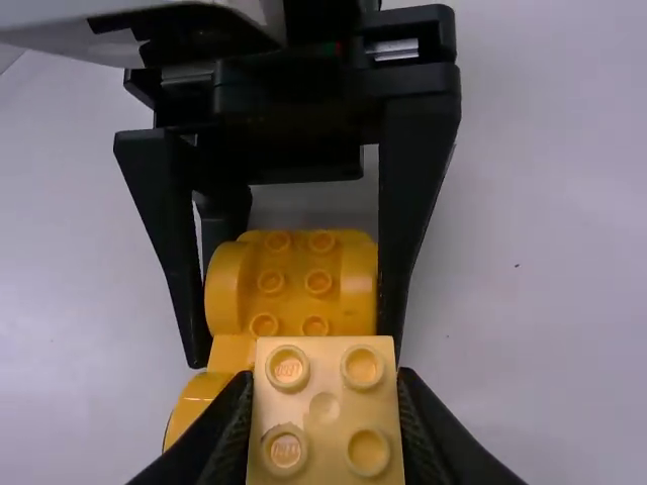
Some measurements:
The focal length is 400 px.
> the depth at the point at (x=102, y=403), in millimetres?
143 mm
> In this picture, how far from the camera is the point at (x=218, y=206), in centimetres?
13.8 cm
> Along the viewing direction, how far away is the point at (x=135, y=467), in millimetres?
130 mm
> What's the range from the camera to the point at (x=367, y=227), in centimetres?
17.0 cm
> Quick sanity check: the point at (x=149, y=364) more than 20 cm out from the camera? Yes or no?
no
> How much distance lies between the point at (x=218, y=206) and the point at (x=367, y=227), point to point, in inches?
2.5 in
